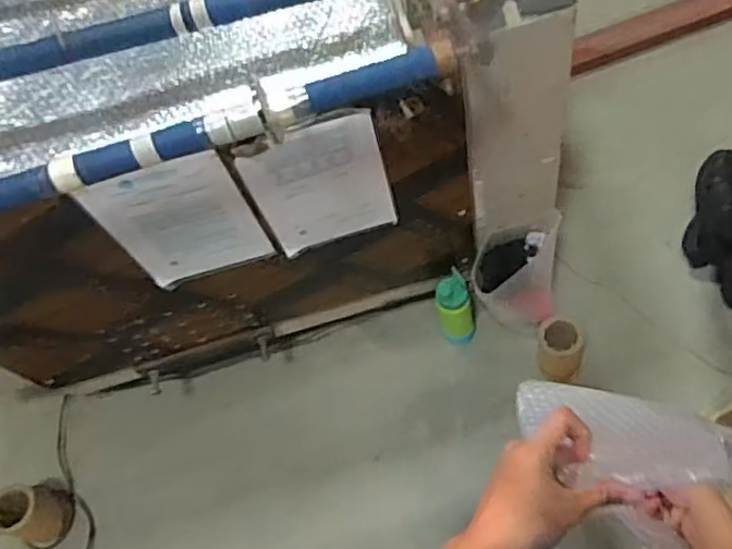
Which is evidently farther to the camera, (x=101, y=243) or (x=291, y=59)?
(x=101, y=243)

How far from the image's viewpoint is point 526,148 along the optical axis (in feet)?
3.661

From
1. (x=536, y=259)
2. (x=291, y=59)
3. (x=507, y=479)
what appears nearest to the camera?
(x=507, y=479)

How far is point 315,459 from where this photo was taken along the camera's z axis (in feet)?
4.778

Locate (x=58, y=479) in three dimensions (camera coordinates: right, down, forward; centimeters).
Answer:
(-68.1, 47.0, 152.1)

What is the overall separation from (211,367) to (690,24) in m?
1.683

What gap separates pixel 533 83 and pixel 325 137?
1.093ft

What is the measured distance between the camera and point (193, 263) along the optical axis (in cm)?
116.2

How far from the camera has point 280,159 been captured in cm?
98.2

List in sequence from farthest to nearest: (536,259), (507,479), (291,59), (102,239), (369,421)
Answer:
(369,421)
(536,259)
(102,239)
(291,59)
(507,479)

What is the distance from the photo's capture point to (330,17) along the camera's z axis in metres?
0.935

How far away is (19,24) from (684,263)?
142.4 cm

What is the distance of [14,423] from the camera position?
1.624 meters

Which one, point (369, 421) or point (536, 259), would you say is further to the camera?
point (369, 421)

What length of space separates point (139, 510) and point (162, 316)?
0.476 metres

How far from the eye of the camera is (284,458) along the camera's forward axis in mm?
1469

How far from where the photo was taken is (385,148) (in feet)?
3.305

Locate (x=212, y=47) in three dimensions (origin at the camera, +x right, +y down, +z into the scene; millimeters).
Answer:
(-207, -317, 954)

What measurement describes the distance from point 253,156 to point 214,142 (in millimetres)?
192

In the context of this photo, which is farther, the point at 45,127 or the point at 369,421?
the point at 369,421

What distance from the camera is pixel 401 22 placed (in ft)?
3.080

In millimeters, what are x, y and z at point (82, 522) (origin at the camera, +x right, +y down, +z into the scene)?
(-613, 552, 1472)

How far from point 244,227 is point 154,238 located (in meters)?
0.140
